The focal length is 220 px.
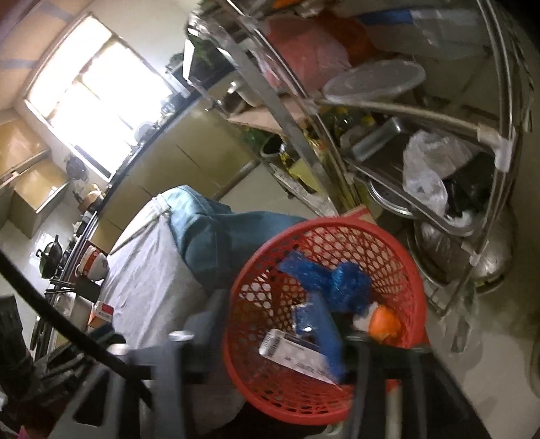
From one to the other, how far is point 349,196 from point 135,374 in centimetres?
53.6

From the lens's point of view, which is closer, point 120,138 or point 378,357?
point 378,357

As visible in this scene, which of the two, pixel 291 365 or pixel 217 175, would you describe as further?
pixel 217 175

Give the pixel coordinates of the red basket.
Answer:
(326, 312)

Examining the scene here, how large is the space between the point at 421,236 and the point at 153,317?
60.7 cm

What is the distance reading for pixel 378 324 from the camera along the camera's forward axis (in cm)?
20.8

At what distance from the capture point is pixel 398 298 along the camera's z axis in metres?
0.221

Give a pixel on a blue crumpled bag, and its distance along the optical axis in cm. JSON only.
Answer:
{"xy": [339, 280], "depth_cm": 27.3}

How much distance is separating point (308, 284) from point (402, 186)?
0.242 meters

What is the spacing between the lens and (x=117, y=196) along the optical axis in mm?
1432

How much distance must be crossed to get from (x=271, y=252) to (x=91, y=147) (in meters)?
2.438

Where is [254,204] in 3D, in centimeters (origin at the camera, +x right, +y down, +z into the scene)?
(-10.2, -10.1, 144.5)

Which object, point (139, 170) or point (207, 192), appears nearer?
point (139, 170)

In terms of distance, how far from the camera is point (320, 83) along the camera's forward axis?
396 millimetres

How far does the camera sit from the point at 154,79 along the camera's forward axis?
161.1 centimetres

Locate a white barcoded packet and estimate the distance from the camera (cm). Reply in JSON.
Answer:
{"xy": [296, 354], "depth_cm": 25.8}

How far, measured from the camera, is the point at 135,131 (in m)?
1.381

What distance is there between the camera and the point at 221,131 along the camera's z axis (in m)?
1.513

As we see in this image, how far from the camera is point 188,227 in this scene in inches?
13.99

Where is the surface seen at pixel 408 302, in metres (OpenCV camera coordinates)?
(0.144, 0.082, 0.180)
